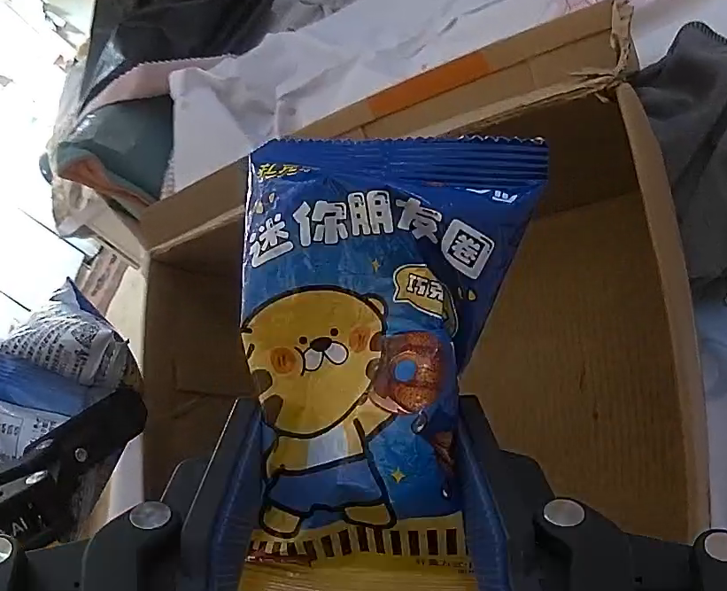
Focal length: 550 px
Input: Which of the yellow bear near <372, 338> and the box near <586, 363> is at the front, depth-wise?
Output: The yellow bear is the nearer one.
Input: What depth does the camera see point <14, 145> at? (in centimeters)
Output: Estimated at 249.2 cm.
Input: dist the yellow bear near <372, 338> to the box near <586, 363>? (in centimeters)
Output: About 17.4 cm apart.
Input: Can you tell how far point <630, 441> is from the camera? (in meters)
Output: 0.224 m or so.
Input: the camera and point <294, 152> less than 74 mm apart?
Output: no
